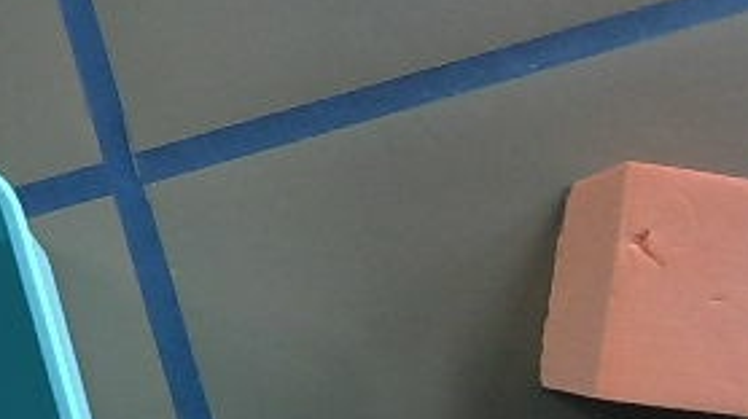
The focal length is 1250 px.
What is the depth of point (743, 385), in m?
0.318
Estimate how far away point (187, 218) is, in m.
0.372
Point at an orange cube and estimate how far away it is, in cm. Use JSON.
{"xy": [706, 286], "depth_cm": 31.8}
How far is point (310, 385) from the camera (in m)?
0.373
